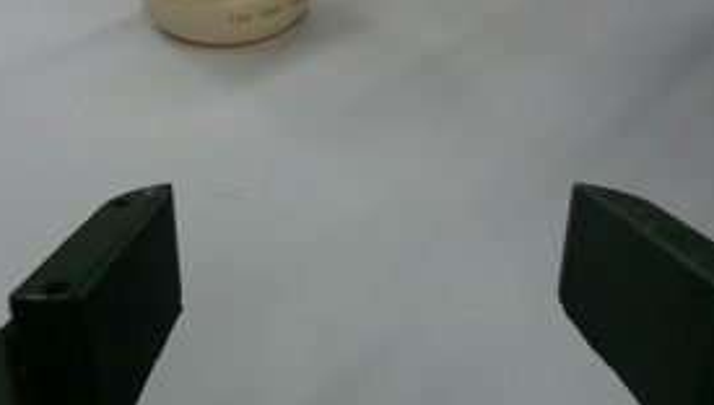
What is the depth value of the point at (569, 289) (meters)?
0.11m

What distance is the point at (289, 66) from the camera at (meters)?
0.31m

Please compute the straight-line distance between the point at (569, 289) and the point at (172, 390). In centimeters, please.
13cm

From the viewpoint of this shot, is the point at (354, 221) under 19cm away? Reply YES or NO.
NO

